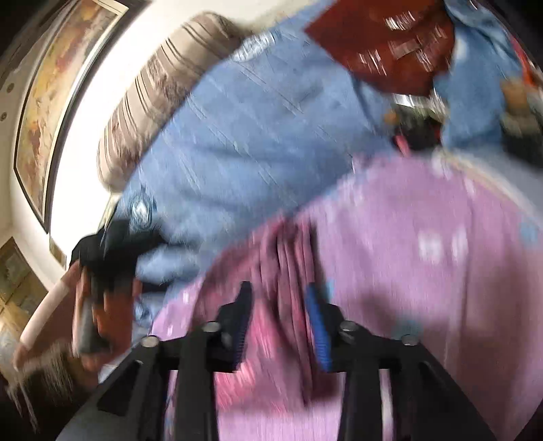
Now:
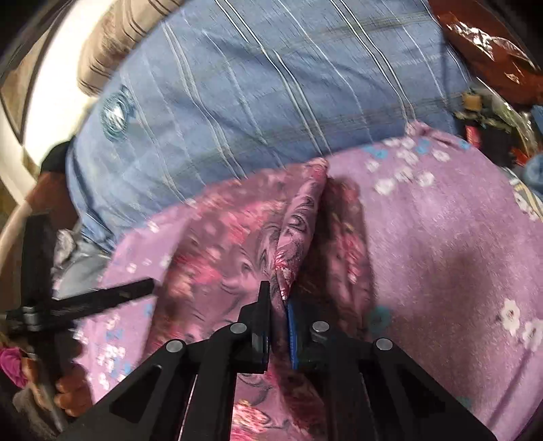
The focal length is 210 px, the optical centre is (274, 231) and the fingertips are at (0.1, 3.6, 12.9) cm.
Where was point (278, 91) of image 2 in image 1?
[254, 175]
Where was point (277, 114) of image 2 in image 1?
[257, 192]
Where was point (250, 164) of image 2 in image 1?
[248, 234]
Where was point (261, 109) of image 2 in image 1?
[246, 191]
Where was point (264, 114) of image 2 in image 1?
[249, 195]
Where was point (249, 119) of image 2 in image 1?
[240, 200]
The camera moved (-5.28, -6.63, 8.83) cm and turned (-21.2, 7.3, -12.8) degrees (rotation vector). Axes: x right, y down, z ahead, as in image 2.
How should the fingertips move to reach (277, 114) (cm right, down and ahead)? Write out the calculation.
In image 1: (257, 192)
Lens distortion: significant, but it mostly cancels in the depth
Without the rotation = (257, 192) rotated by (21.2, -7.3, 12.8) degrees = (245, 93)
Disparity in x = 245 - 277 = -32 px
Pixels from centre = 245 - 274 = -29 px
Depth = (focal length × move right - pixels from centre × move ahead) / disparity = (210 × (-5.28) - (-29) × 8.83) / (-32) = (-1108.8 - (-256.07)) / (-32) = -852.73 / (-32) = 26.6 cm
Right of the camera ≈ 0.4 cm
Down from the camera ≈ -16.7 cm
Offset = (right, down, depth) - fingertips = (0.4, -16.7, 26.6) - (0.1, 3.6, 12.9) = (0.3, -20.3, 13.7) cm
Between the fingers? no
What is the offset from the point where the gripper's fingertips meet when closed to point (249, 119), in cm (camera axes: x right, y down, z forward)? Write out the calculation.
In image 1: (240, 200)
Lens distortion: too large to triangulate
Estimated depth ≈ 28.4 cm
Right of the camera ≈ -3.7 cm
Down from the camera ≈ -17.0 cm
Offset = (right, down, depth) - fingertips = (-3.7, -17.0, 28.4) - (0.1, 3.6, 12.9) = (-3.8, -20.6, 15.5) cm
Between the fingers? no
